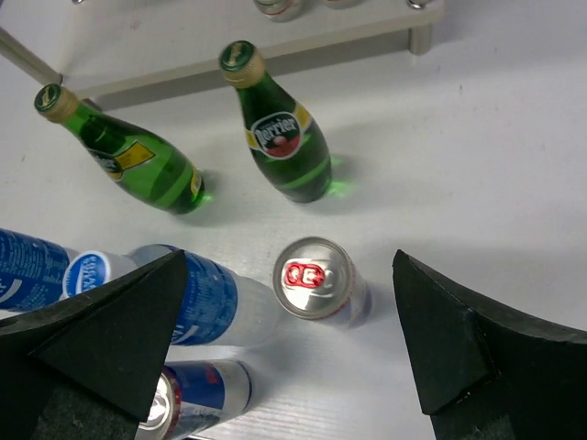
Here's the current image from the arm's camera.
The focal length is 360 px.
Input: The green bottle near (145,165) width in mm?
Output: 47 mm.
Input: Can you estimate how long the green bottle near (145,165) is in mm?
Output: 180 mm.
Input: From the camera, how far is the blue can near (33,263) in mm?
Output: 292 mm.
